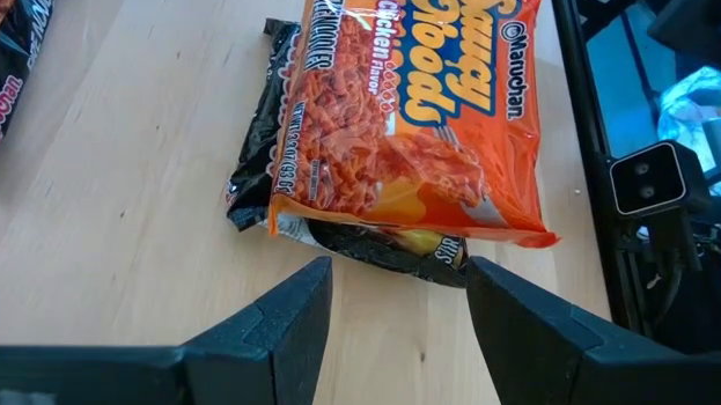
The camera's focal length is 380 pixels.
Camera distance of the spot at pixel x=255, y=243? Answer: 179mm.
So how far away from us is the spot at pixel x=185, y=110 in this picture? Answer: The camera is 191mm from the spot at pixel x=185, y=110.
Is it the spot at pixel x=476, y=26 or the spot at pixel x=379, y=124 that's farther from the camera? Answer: The spot at pixel x=476, y=26, it's more distant.
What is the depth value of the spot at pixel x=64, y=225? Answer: Roughly 154mm from the viewpoint.
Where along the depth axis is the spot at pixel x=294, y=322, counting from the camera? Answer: The spot at pixel x=294, y=322 sits about 68mm away.
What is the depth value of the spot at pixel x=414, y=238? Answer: The depth is 174mm.
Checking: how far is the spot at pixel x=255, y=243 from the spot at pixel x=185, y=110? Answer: approx 78mm
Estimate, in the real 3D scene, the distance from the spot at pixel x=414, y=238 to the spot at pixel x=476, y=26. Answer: ~101mm
